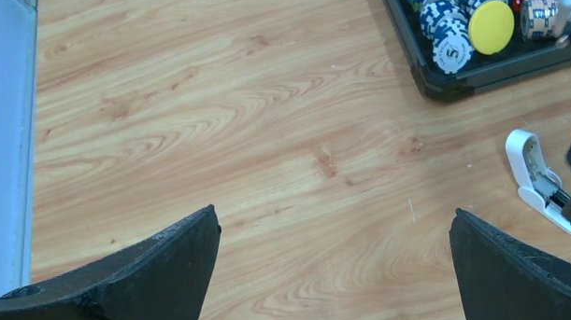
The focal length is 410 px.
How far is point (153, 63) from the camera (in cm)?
48.7
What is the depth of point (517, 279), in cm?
9.5
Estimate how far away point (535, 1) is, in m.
0.38
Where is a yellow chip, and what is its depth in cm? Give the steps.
Pixel: (492, 13)
Edge pixels: (491, 0), (491, 54)
Size in the image = 54 − 0 = 54 px
Real size ≈ 5.0 cm
Distance from the camera = focal length × real size / size in the image = 410 × 5.0 / 54 = 38.0 cm
